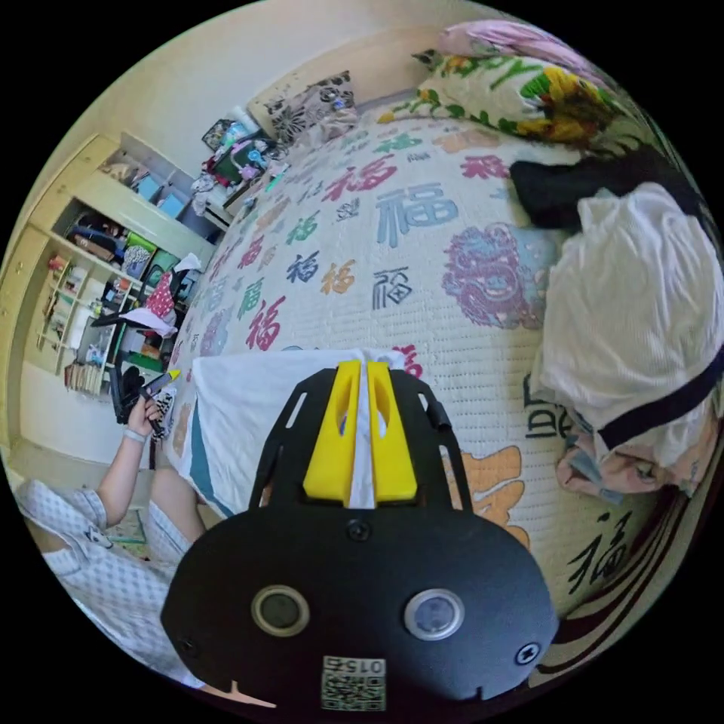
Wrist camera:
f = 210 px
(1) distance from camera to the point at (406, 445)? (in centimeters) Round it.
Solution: 7
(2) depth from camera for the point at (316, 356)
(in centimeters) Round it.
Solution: 28
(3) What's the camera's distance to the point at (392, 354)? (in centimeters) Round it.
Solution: 23
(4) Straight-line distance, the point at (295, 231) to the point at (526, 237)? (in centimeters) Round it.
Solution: 47
